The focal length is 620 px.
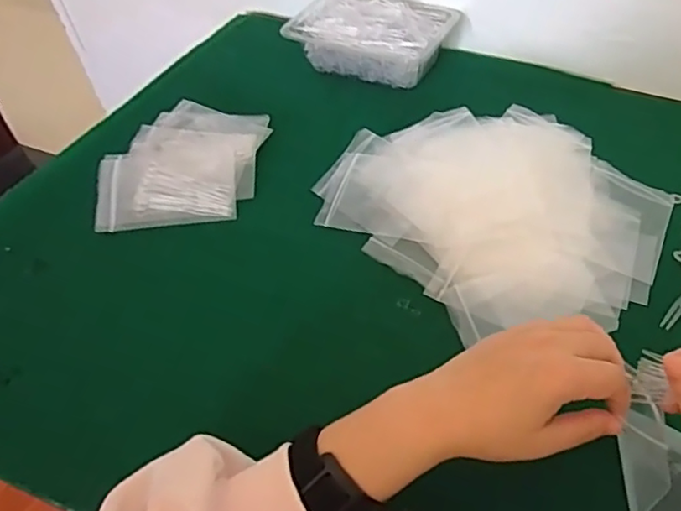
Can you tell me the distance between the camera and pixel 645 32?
1.964ft

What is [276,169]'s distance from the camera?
24.25 inches

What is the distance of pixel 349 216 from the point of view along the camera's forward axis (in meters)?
0.558

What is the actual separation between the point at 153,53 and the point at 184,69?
0.247m

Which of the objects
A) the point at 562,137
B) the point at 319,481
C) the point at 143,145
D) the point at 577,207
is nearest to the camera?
the point at 319,481

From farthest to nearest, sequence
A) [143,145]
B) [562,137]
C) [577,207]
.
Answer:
1. [143,145]
2. [562,137]
3. [577,207]

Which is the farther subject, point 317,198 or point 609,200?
point 317,198

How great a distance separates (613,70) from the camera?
25.42 inches

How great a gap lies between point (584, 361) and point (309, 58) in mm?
522

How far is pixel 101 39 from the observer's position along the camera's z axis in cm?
100.7

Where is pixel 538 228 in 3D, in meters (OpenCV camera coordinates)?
(0.169, -0.023, 0.504)

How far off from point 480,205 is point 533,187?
0.168 feet

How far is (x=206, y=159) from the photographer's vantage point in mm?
629

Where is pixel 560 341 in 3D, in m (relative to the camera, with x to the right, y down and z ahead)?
(0.129, 0.050, 0.341)

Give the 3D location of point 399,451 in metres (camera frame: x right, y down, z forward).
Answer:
(0.034, 0.107, 0.334)

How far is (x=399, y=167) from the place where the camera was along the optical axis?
57.2cm

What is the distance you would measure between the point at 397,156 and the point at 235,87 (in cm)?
24.3

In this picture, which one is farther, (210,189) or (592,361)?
(210,189)

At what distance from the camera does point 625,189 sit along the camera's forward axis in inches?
21.39

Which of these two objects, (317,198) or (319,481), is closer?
(319,481)

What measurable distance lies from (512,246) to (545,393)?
19.6 centimetres

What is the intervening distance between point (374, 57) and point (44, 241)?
14.48 inches

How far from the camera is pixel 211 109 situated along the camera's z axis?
2.280ft
